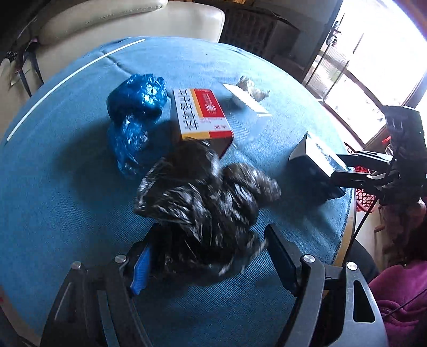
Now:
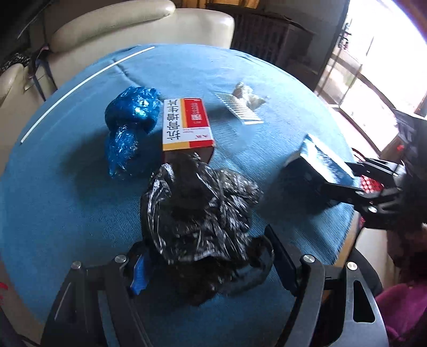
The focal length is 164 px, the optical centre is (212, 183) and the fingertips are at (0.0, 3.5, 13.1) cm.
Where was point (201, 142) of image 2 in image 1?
[220, 133]
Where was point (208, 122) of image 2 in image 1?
[223, 113]
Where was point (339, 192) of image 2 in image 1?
[350, 178]
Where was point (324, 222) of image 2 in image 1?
[327, 209]
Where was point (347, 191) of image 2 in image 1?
[358, 176]
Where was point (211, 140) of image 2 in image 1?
[230, 131]
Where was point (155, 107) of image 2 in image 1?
[163, 97]
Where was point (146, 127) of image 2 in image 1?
[152, 118]
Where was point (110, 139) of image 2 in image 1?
[115, 130]
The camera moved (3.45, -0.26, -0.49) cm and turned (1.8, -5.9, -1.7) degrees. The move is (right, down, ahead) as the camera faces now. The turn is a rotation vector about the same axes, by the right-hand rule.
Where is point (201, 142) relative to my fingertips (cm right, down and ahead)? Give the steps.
In image 1: (220, 133)
Lens distortion: small
Corrected for the turn = (220, 133) rotated by (-1.8, 5.9, 1.7) degrees = (238, 139)
Disparity in x = 238 - 201 = 37 px
Pixels from centre = 238 - 212 = 26 px
Depth = (focal length × move right - pixels from centre × move ahead) / disparity = (164 × 3.45 - 26 × (-0.49)) / 37 = (565.8 - (-12.74)) / 37 = 578.54 / 37 = 15.6 cm
Right of the camera ≈ -1.2 cm
Down from the camera ≈ -3.9 cm
From the fingertips = (right, down, depth) - fingertips = (-1.2, -3.9, 15.6) - (0.0, 3.5, 13.1) = (-1.2, -7.4, 2.5) cm
Between the fingers? no
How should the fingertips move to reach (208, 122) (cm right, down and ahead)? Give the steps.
In image 1: (223, 113)
Lens distortion: small
Corrected for the turn = (223, 113) rotated by (-1.8, 5.9, 1.7) degrees = (242, 119)
Disparity in x = 242 - 208 = 34 px
Pixels from centre = 242 - 212 = 30 px
Depth = (focal length × move right - pixels from centre × move ahead) / disparity = (164 × 3.45 - 30 × (-0.49)) / 34 = (565.8 - (-14.7)) / 34 = 580.5 / 34 = 17.1 cm
Right of the camera ≈ -0.5 cm
Down from the camera ≈ -6.6 cm
From the fingertips = (right, down, depth) - fingertips = (-0.5, -6.6, 17.1) - (0.0, 3.5, 13.1) = (-0.5, -10.1, 4.0) cm
Between the fingers? no
